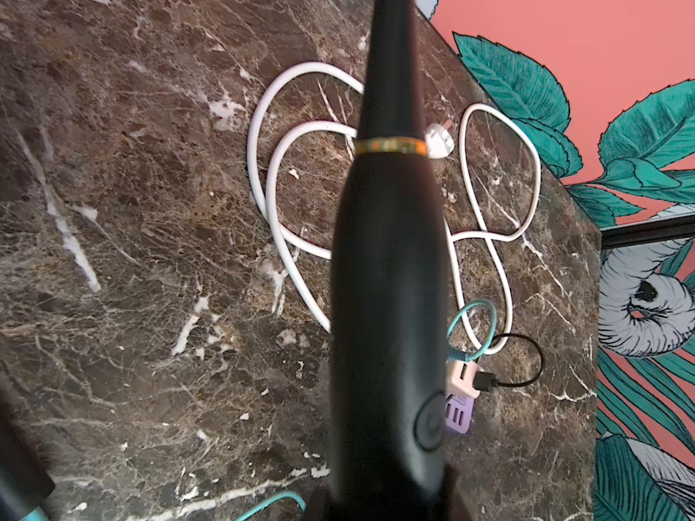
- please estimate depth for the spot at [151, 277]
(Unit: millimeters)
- 261mm
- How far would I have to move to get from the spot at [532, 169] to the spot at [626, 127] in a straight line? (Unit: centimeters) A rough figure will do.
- 15cm
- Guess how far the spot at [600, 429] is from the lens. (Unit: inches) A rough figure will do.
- 28in
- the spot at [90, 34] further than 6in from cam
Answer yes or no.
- yes
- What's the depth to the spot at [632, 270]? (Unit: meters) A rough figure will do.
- 0.77m
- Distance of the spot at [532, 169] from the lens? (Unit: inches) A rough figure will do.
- 24in
